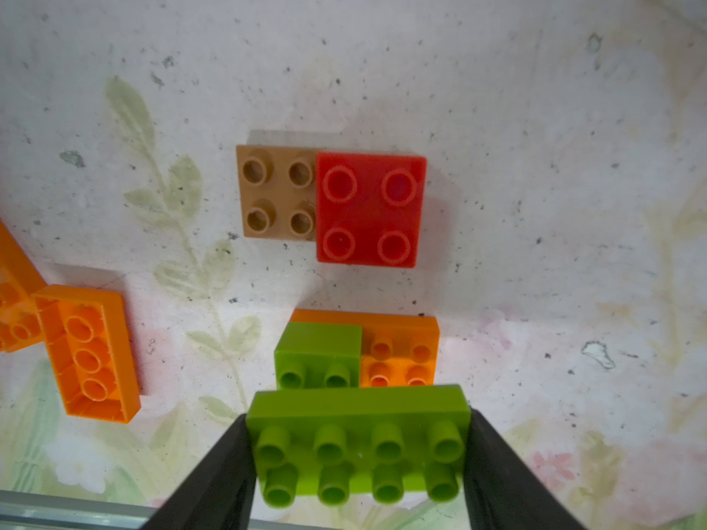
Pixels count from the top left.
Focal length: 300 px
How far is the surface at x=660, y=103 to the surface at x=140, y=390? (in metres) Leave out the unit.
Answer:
0.251
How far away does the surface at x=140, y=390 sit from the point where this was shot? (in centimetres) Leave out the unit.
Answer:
16.0
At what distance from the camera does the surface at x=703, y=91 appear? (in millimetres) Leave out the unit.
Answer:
95
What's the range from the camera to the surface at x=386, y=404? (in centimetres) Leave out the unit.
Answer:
8.7
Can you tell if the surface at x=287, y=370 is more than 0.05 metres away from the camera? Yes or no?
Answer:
Yes.
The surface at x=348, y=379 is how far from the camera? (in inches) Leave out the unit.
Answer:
4.3
